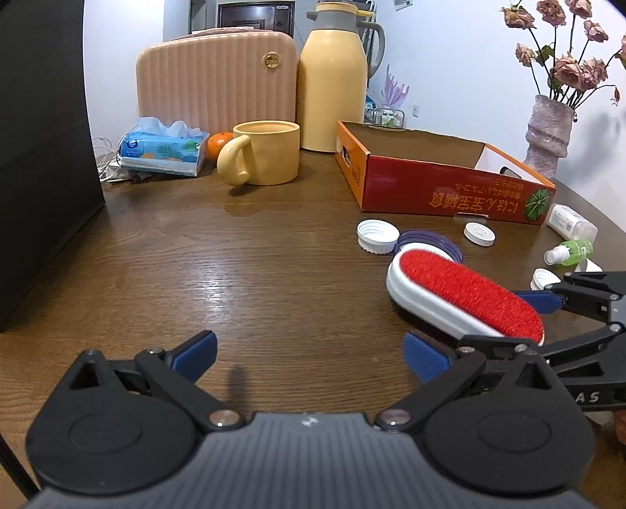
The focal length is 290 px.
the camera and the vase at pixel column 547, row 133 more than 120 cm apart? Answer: No
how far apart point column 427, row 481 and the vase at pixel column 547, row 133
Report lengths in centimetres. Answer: 85.6 cm
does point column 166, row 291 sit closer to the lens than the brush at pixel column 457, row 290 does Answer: No
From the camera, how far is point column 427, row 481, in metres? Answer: 0.038 m
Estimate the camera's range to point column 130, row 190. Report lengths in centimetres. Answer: 38.7 cm
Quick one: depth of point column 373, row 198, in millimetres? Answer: 335 mm
